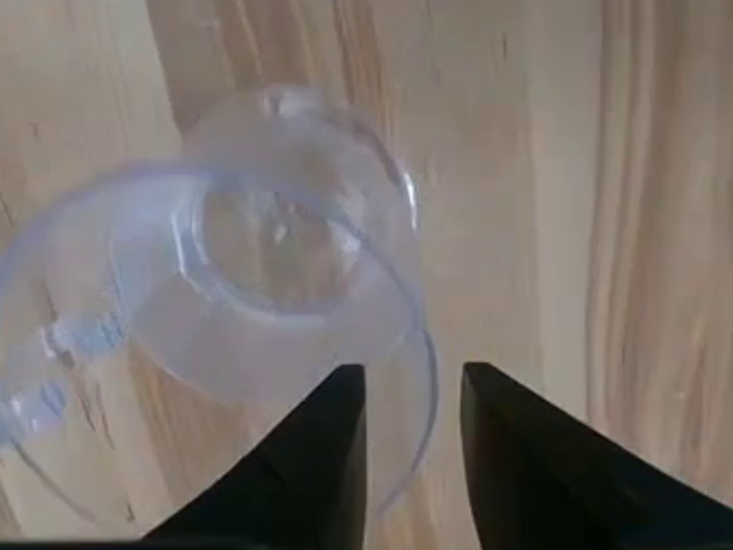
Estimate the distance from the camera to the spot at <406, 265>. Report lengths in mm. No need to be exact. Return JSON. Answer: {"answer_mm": 181}
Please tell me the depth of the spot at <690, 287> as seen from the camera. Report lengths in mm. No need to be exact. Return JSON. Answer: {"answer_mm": 192}
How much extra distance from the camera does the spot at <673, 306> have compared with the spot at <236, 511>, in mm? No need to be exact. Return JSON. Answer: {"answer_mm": 132}
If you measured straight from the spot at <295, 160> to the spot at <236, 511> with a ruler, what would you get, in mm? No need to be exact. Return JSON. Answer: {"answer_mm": 114}
